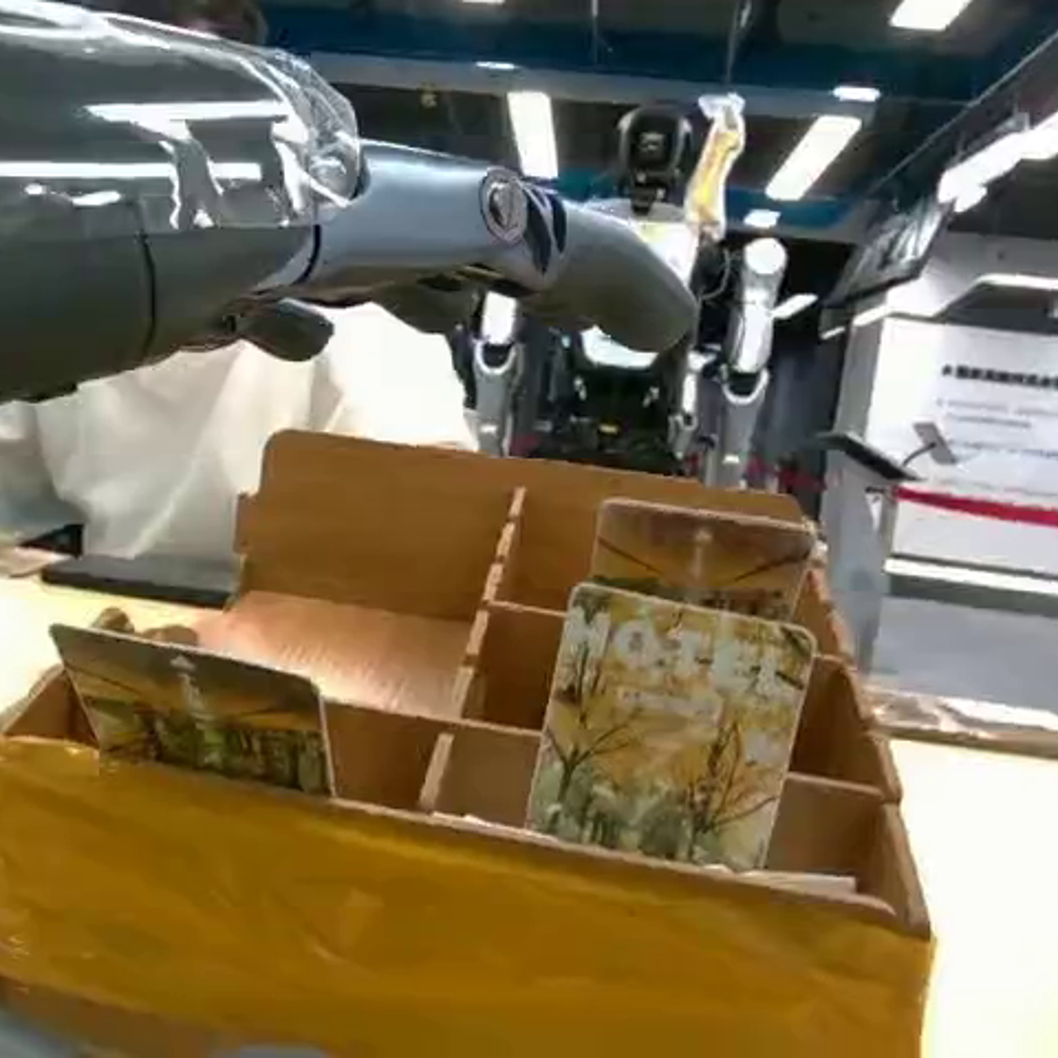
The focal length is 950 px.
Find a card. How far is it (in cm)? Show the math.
Location: (668, 721)
Edge pixels: (548, 704), (787, 755)
Span in the image = √((787 − 548)² + (755 − 704)²) = 244 px
Actual span ≈ 5.3 cm
Depth = focal length × actual span ÷ span in the image = 950 × 5.3 ÷ 244 = 20.6 cm
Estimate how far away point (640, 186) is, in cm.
207.2
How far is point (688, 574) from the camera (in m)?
0.25
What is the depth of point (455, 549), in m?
0.33
